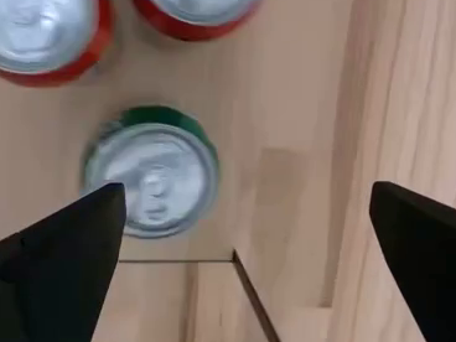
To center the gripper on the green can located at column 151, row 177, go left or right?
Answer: left
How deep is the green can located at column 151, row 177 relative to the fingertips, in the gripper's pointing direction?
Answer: about 0.058 metres
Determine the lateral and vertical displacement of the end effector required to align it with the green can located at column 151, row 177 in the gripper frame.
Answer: 0.038 metres left, 0.025 metres down
